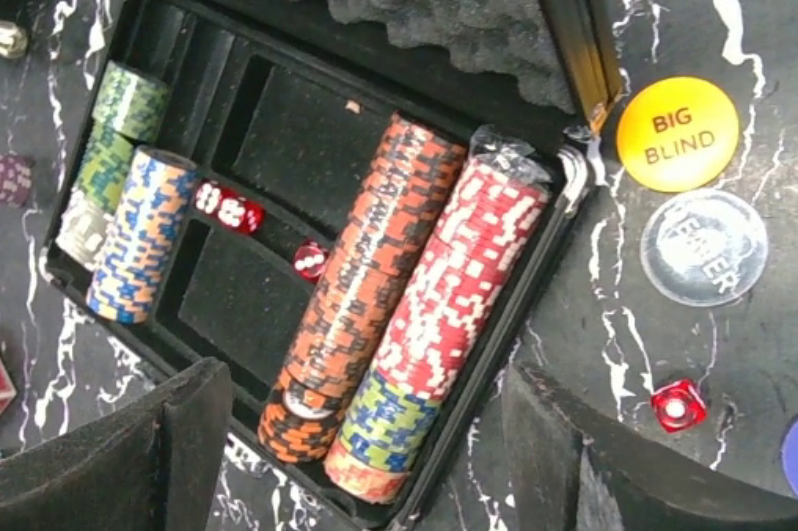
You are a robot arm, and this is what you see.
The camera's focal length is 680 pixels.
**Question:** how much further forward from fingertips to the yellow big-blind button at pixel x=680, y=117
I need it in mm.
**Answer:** 159 mm.

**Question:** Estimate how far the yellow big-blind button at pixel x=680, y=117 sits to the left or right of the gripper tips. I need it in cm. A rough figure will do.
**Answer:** Right 13 cm.

